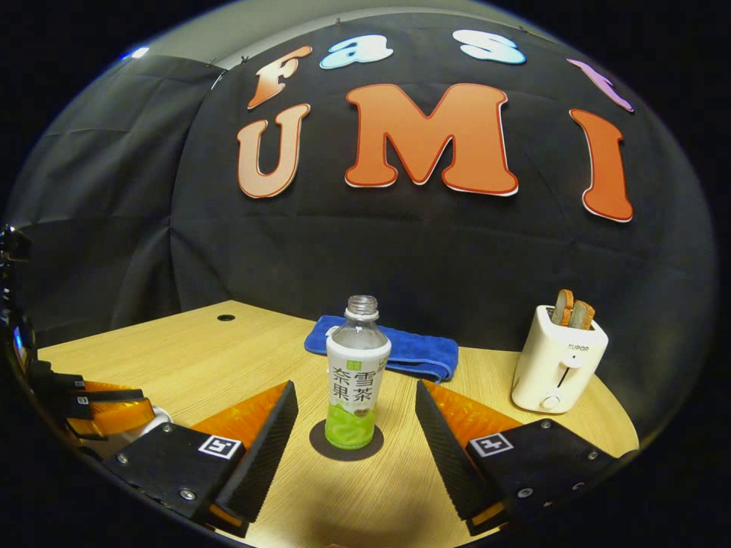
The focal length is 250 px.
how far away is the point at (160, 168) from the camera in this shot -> approx. 630mm
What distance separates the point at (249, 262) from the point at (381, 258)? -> approx. 402mm
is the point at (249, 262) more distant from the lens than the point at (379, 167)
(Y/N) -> Y
